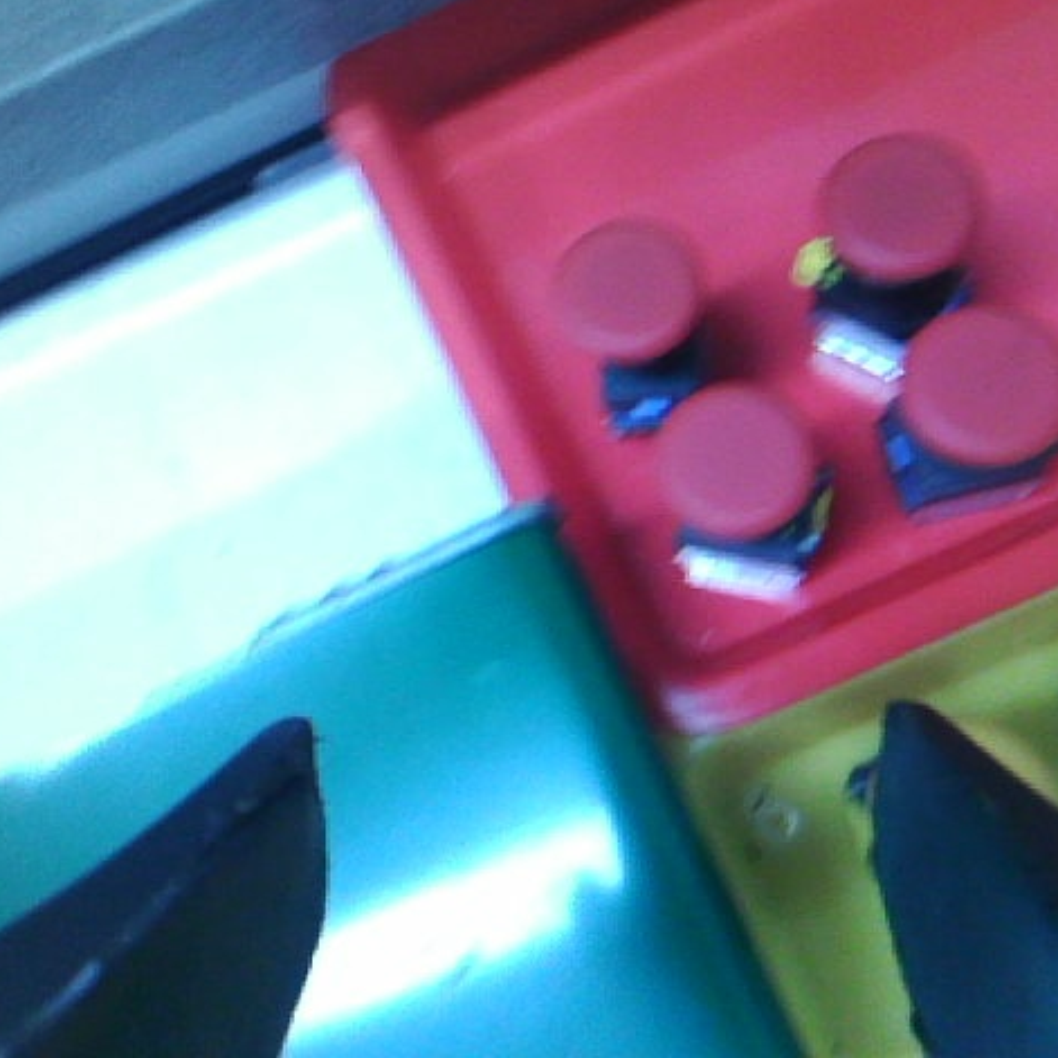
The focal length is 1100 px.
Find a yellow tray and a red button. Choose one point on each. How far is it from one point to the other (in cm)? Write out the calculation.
Yellow tray: at (782, 827), depth: about 30.6 cm
Red button: at (737, 457), depth: about 25.5 cm
Difference across the image: about 10.2 cm
Depth difference = 30.6 - 25.5 = 5.1 cm
Straight-line distance = sqrt(difference across the image^2 + depth difference^2) = sqrt(10.2^2 + 5.1^2) = 11.4 cm
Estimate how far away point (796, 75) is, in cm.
36.5
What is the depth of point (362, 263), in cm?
37.7
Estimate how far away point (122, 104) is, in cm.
31.7
